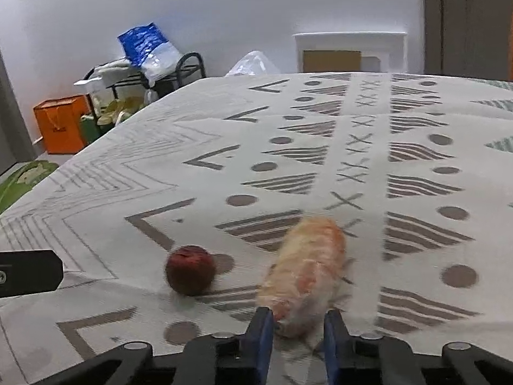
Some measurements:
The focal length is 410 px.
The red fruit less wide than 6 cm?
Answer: yes
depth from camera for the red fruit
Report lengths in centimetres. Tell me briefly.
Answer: Around 19.1 cm.
